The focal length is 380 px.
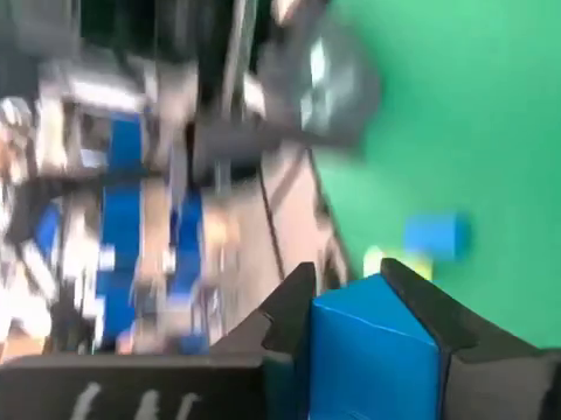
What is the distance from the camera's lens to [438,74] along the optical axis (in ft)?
1.163

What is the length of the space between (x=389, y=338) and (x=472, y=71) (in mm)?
326

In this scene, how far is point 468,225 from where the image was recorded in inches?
12.22

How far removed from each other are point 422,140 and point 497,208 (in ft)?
0.355

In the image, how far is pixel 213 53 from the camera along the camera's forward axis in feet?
0.642

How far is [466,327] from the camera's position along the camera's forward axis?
6.4 centimetres

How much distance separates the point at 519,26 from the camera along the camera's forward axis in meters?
0.283

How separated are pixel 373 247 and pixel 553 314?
0.195 meters

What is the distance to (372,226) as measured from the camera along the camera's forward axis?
16.66 inches

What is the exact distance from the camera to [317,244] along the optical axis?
52.7 cm

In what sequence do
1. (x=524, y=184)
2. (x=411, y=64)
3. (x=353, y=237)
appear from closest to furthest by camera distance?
(x=524, y=184) → (x=411, y=64) → (x=353, y=237)

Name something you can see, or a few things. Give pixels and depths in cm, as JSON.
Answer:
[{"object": "blue block", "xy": [367, 343], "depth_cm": 7.1}]

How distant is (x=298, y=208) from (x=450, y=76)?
303 mm

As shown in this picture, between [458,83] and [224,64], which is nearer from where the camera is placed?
[224,64]

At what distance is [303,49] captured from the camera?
1.788 ft

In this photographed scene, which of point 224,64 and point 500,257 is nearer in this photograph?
point 224,64

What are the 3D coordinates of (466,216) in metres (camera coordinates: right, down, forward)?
(0.159, 0.005, 0.312)

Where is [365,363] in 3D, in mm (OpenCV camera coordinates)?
(16, 29, 71)
